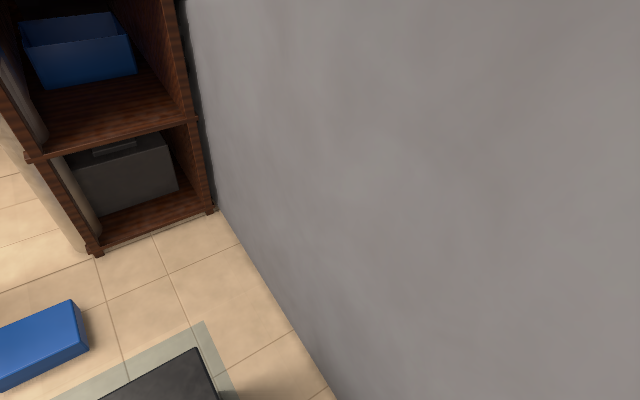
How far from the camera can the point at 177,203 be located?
2.247 m

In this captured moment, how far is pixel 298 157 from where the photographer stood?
1.056 m

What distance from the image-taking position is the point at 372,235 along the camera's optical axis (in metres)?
0.864

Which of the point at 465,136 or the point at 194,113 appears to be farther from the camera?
the point at 194,113

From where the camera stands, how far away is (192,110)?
68.74 inches

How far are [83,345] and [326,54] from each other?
171.2cm

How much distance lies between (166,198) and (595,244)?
7.422ft

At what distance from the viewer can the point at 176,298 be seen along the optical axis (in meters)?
1.896

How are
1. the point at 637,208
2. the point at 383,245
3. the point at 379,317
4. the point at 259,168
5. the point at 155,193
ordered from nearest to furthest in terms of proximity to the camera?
the point at 637,208 → the point at 383,245 → the point at 379,317 → the point at 259,168 → the point at 155,193

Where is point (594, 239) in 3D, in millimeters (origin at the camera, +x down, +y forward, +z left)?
(49, 436, -339)

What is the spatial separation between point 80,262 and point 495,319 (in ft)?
7.074

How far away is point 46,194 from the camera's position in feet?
5.503

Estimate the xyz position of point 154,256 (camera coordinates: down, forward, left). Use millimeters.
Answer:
(330, 2060, 967)

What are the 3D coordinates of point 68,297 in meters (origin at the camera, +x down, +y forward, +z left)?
(0.510, 1.845, 1.316)

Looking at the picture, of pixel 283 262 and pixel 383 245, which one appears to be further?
pixel 283 262

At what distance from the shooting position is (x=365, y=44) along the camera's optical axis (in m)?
0.649

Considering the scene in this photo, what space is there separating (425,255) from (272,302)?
4.513 feet

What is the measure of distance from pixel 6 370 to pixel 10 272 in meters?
0.644

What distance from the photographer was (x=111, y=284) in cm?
191.6

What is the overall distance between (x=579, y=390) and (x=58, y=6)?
9.885ft

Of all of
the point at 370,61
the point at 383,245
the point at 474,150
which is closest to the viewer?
the point at 474,150

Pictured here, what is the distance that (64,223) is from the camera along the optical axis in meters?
1.834

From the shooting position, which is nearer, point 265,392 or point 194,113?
point 265,392
